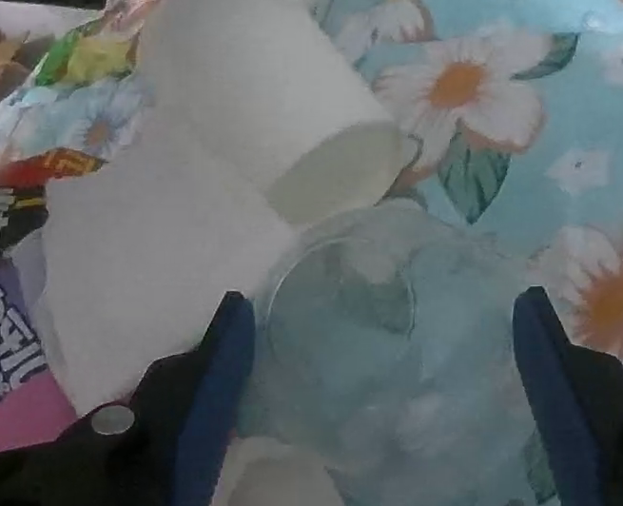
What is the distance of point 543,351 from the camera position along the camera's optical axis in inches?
3.87

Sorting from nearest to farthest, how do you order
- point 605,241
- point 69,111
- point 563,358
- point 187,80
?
point 563,358 < point 605,241 < point 187,80 < point 69,111

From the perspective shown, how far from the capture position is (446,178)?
7.00 inches

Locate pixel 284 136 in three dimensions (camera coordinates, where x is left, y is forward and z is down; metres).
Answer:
(0.008, 0.160, -0.032)

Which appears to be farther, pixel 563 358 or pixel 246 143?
pixel 246 143

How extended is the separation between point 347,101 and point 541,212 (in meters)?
0.06

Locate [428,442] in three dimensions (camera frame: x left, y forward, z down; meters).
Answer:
(-0.029, 0.147, 0.050)

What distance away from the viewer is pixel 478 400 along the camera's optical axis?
0.14 m

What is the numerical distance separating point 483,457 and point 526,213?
0.230 ft

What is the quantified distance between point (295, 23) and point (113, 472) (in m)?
0.15

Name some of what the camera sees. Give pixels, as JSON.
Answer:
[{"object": "clear plastic cup", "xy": [375, 365]}, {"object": "white paper", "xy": [176, 242]}]

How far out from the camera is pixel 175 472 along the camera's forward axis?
78 mm

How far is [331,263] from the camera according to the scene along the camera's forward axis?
0.17 metres

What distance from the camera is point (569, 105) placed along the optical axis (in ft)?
0.55

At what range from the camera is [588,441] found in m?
0.07

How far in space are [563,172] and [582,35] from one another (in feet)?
0.18

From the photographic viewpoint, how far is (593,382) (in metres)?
0.08

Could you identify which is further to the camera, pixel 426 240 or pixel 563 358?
pixel 426 240
